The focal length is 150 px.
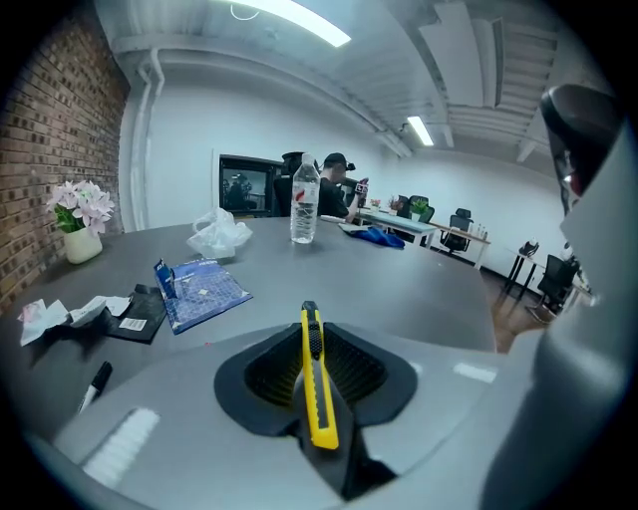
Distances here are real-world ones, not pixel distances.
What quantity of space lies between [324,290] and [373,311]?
74 millimetres

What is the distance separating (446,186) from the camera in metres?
2.719

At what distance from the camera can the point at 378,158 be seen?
3455 mm

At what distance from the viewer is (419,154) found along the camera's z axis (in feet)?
9.674

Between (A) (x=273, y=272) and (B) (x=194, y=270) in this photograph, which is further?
(A) (x=273, y=272)

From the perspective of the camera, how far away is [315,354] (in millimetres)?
94

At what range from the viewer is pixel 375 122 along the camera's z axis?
2.249 meters

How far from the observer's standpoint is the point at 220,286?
179 millimetres

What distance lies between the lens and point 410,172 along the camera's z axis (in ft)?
10.490

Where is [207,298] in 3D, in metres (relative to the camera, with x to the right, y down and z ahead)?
(-0.127, 0.056, 0.156)

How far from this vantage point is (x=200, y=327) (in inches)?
4.87

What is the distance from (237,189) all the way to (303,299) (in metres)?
2.450

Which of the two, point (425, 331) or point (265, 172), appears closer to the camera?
point (425, 331)

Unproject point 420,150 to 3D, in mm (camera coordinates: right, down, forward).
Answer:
(2685, -2556, 2908)

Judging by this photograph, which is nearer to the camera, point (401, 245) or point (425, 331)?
point (425, 331)

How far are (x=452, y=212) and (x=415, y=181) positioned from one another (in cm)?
117.1

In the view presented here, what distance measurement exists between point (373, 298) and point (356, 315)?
51 millimetres

